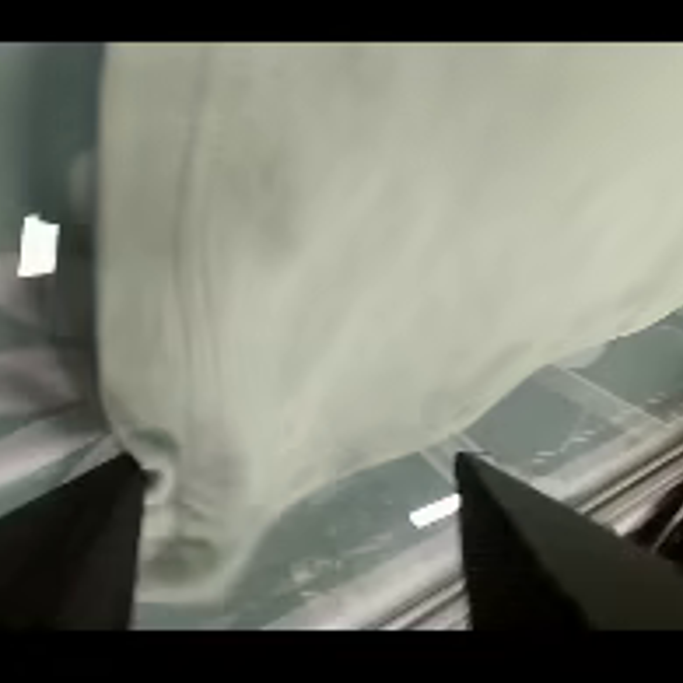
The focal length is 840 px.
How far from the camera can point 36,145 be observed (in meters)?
0.12

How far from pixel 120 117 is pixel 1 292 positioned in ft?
0.11

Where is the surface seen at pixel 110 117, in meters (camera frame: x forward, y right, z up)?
(0.125, -0.035, 0.034)

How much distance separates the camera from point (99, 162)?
0.13 metres

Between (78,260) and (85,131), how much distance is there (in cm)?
2.4

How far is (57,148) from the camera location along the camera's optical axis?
0.12 m

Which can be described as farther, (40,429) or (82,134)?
(40,429)

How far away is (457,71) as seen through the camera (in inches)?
6.73

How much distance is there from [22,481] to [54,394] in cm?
2.2

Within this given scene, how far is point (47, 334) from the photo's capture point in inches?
5.70

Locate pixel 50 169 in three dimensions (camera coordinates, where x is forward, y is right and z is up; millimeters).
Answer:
(125, -44, 26)

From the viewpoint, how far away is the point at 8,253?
130mm

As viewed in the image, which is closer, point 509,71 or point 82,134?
point 82,134

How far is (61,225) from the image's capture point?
13.2 centimetres

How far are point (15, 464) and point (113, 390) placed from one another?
0.02m

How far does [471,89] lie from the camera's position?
0.581 feet

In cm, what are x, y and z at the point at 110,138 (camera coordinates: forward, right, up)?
(12.8, -3.5, 3.1)

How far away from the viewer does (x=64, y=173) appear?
127 mm

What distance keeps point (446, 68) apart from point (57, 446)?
107mm
